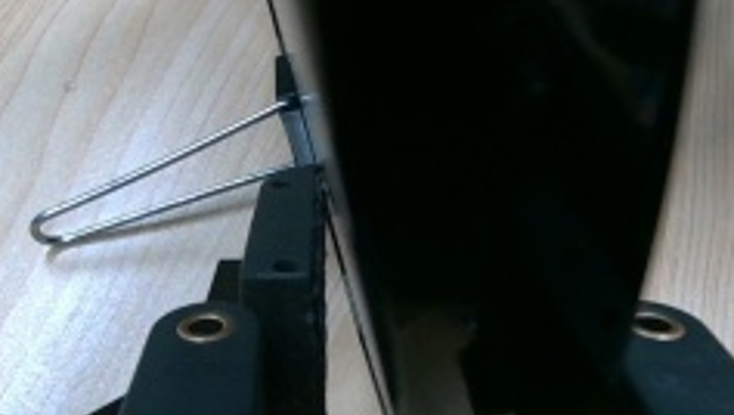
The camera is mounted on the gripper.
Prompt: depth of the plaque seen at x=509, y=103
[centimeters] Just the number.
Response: 5.3

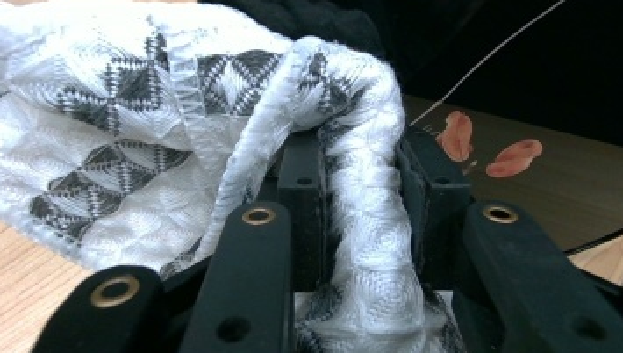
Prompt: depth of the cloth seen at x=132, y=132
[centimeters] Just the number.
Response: 9.0

